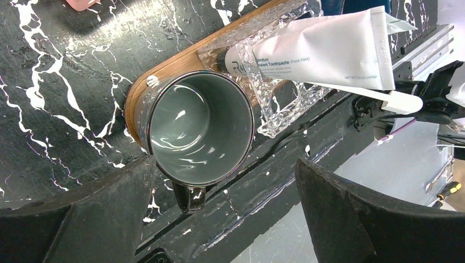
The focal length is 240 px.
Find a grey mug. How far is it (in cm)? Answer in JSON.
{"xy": [194, 118], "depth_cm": 26.2}
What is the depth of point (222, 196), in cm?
34.9
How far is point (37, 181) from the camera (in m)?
0.23
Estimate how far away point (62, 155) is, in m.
0.24
